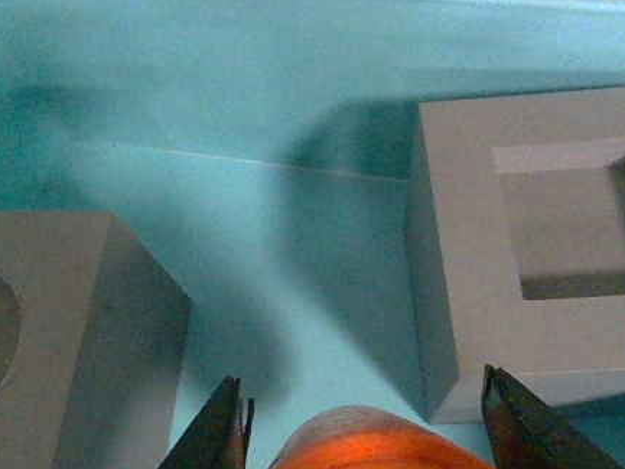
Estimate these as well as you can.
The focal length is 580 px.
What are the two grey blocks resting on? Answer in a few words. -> A teal surface
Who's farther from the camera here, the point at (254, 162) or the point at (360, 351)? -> I think the point at (254, 162).
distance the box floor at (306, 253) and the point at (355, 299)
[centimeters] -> About 3.2cm, straight-line.
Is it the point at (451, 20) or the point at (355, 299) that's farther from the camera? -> Probably the point at (355, 299).
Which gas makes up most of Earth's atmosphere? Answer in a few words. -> Nitrogen
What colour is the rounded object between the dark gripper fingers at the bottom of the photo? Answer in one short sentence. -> The rounded object is orange.
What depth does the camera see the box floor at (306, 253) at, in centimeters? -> Maybe 26.1cm.
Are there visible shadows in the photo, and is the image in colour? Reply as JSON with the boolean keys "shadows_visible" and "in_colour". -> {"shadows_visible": true, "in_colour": true}
